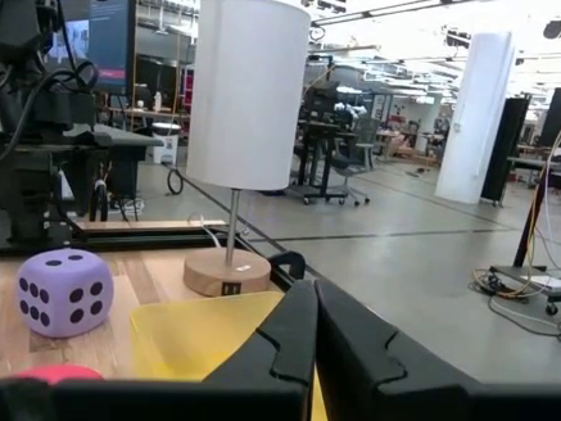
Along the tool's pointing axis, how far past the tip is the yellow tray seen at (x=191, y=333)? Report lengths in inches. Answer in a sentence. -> Projected onto the approach axis, the distance from the fingertips to the yellow tray seen at (x=191, y=333) comes to 11.7 inches.
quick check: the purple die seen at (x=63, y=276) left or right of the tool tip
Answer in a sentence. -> For alignment with the purple die seen at (x=63, y=276), the direction of travel is left.
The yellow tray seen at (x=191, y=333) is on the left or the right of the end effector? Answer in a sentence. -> For alignment with the yellow tray seen at (x=191, y=333), the direction of travel is left.
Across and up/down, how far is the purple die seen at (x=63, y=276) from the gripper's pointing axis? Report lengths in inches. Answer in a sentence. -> Aligning the claw with the purple die seen at (x=63, y=276) in the tool frame takes 9.7 inches to the left and 6.3 inches down.
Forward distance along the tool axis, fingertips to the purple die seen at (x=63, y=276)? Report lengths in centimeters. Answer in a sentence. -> The axial distance from the jaws to the purple die seen at (x=63, y=276) is 31.5 centimeters.
